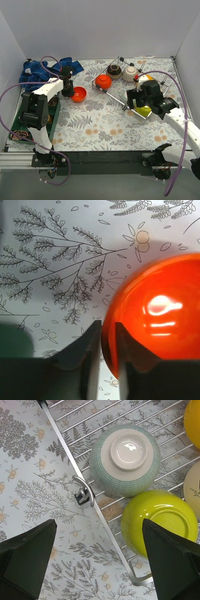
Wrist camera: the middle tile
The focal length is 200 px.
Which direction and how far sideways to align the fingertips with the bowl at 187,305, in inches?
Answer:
2.5 in to the right.
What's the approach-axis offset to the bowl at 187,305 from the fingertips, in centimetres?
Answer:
1.5 cm forward.
